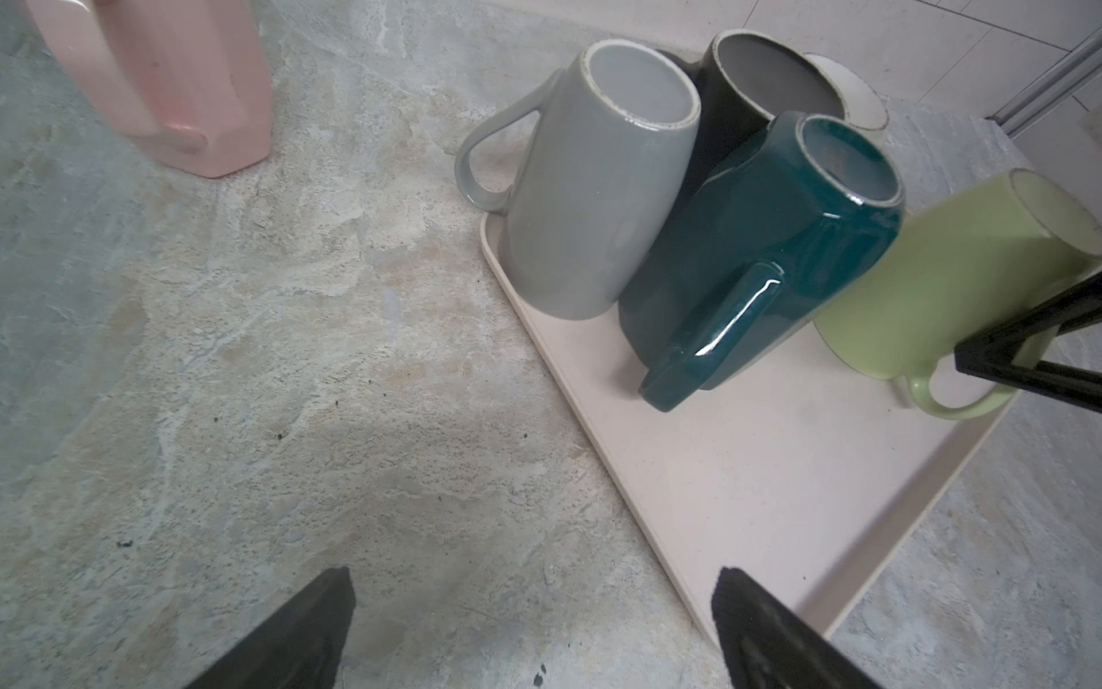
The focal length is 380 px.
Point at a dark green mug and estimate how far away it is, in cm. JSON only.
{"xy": [790, 221], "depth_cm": 14.2}
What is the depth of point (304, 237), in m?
0.211
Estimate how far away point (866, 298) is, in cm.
23.7
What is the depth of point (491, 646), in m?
0.155
